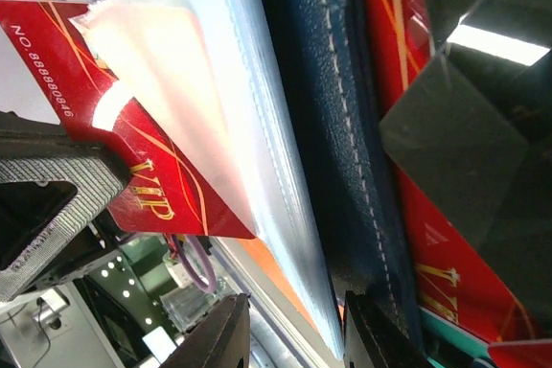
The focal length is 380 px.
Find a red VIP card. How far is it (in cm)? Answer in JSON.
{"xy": [168, 198], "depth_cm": 12.6}
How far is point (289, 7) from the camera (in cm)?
5.5
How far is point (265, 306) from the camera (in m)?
0.298
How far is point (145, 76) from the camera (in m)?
0.087
